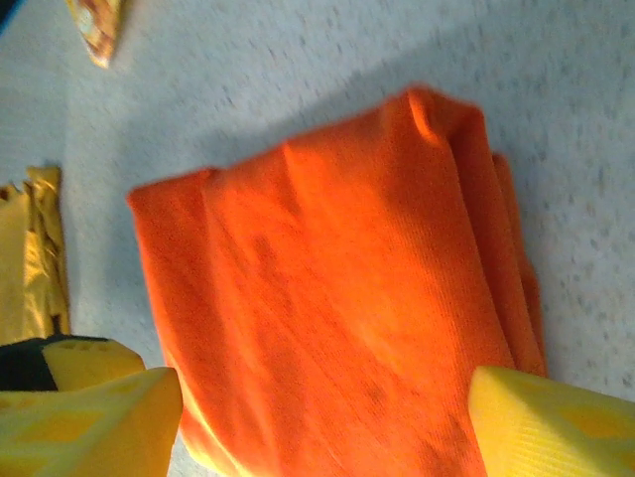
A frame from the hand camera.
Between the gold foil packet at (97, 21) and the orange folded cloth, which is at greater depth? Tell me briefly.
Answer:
The gold foil packet.
